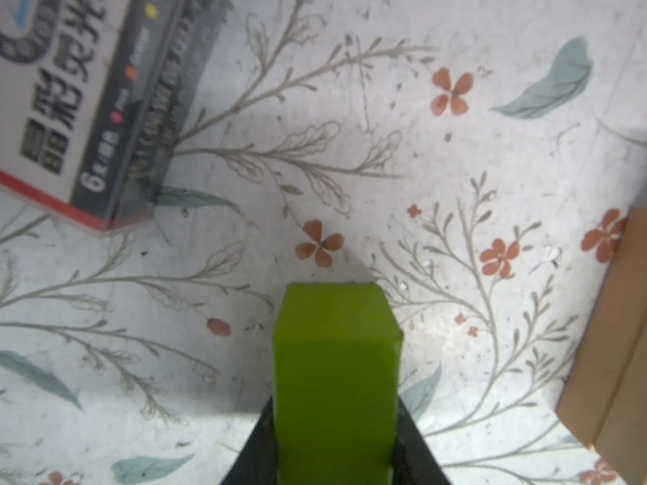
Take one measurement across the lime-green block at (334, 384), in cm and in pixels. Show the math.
Physical size ≈ 2.8 cm
Edges: (273, 384), (398, 384)
Apparent size = 398 − 273 = 125 px
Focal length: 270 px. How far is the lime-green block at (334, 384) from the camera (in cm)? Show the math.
Distance from the camera = focal length × physical size ÷ apparent size = 270 × 2.8 ÷ 125 = 6.0 cm
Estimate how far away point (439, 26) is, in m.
0.072
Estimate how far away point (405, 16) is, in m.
0.071
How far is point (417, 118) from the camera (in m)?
0.077
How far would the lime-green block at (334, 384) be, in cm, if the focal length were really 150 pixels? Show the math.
Distance from the camera = focal length × physical size ÷ apparent size = 150 × 2.8 ÷ 125 = 3.4 cm
